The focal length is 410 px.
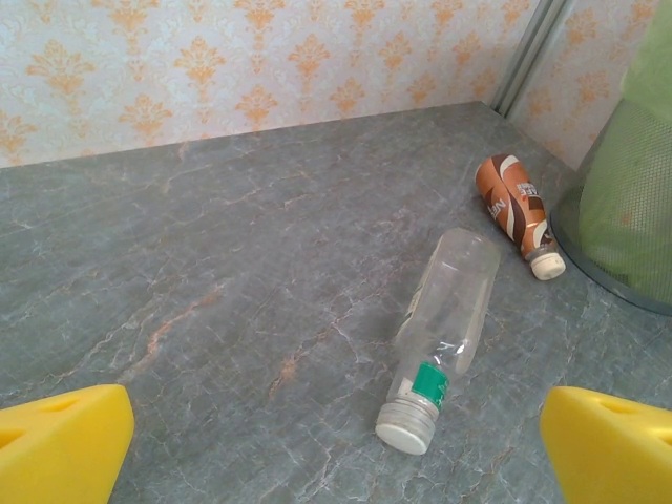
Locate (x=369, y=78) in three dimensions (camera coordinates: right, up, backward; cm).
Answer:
(5.7, 26.0, -61.3)

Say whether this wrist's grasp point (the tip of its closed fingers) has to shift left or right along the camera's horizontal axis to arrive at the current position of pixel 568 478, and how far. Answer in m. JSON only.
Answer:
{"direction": "right", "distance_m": 0.048}

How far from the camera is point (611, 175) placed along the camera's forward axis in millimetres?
444

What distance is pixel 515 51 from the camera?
719 mm

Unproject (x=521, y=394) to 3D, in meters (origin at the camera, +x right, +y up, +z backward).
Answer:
(0.170, -0.126, -0.365)

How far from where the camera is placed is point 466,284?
356mm

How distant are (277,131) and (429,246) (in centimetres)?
27.3

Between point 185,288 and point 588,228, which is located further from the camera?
point 588,228

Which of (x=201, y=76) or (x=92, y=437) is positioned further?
(x=201, y=76)

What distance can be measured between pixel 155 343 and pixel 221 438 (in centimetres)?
9.7

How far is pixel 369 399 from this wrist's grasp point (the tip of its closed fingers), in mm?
262

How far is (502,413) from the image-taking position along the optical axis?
349mm

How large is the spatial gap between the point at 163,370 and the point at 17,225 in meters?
0.222

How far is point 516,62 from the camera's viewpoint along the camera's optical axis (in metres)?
0.730

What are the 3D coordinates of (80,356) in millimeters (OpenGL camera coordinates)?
(-197, -82, -322)

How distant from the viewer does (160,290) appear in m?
0.376

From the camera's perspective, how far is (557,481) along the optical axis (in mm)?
318

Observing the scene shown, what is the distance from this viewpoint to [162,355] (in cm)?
33.5

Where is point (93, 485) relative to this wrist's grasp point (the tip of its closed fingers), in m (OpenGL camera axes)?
(-0.048, -0.012, 0.012)

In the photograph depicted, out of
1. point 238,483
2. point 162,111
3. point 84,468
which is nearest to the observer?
point 84,468

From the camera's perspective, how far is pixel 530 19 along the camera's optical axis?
0.681 m

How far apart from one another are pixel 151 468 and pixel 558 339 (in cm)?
38.1

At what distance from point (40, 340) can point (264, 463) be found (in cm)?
20.3

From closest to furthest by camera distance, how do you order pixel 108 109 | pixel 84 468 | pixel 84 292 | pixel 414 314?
pixel 84 468
pixel 414 314
pixel 84 292
pixel 108 109

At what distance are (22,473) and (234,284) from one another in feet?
1.096

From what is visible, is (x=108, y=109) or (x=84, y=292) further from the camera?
(x=108, y=109)

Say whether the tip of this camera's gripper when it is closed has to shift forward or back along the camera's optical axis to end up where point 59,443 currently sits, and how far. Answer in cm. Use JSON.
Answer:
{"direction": "back", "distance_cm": 2.3}
